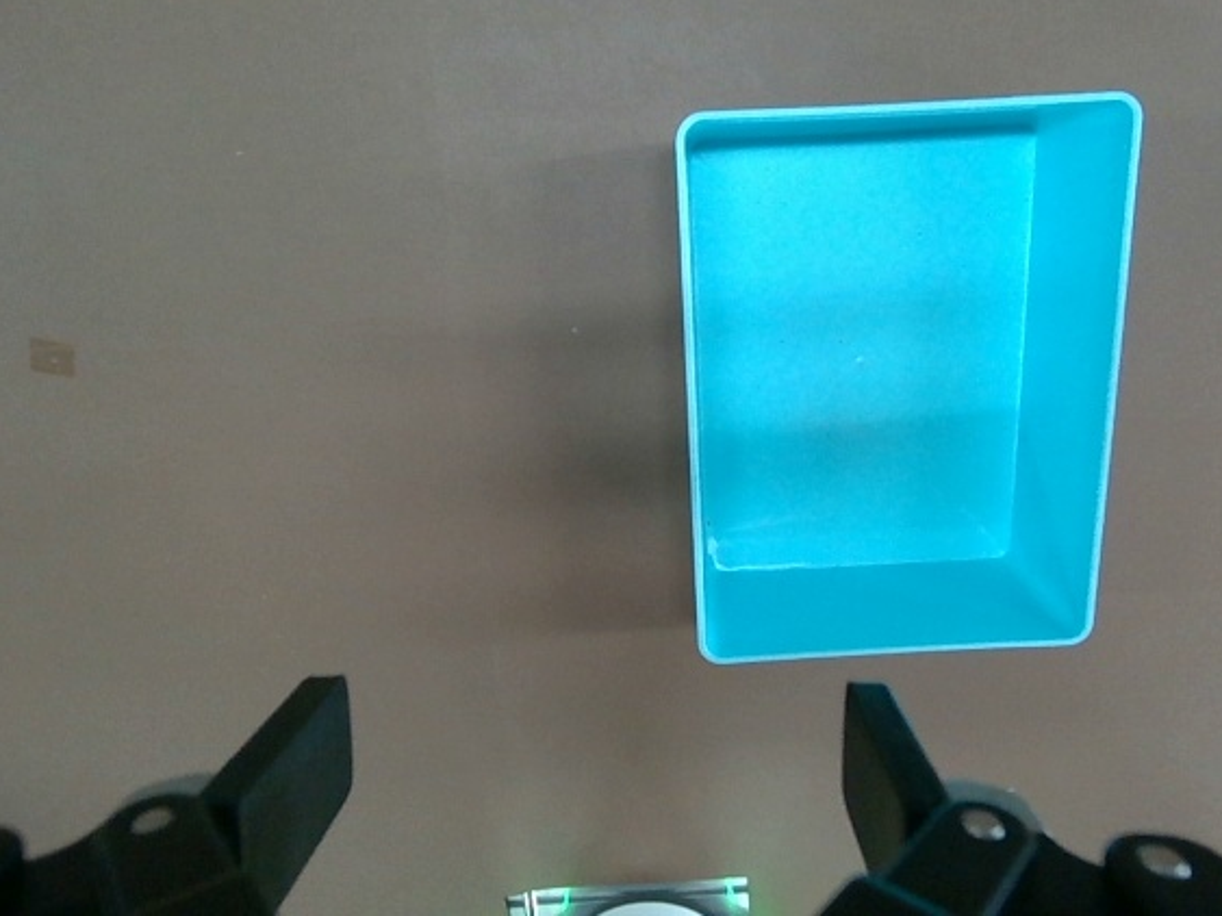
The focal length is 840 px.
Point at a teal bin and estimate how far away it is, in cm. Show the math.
Position in the image: (908, 270)
Edges: (689, 387), (1116, 368)
Size in the image = √((1116 − 689)² + (387 − 368)²) = 427 px
Real size ≈ 25.6 cm
Depth = focal length × real size / size in the image = 840 × 25.6 / 427 = 50.4 cm
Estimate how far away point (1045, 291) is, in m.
0.527
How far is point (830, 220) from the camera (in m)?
0.539
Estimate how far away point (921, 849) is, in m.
0.102
